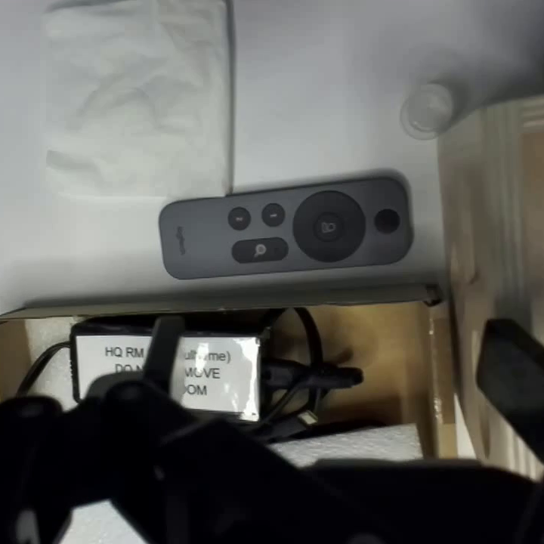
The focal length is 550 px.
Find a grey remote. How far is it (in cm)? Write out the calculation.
Position in the image: (285, 227)
Opposite edges: (160, 243), (409, 217)
Apparent size = sqrt((409 - 160)**2 + (243 - 217)**2) = 250 px
Actual size ~ 14.1 cm
Distance = focal length * actual size / apparent size = 550 * 14.1 / 250 = 31.0 cm
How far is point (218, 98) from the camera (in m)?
0.306
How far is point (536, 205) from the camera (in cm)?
15.8
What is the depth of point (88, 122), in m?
0.332
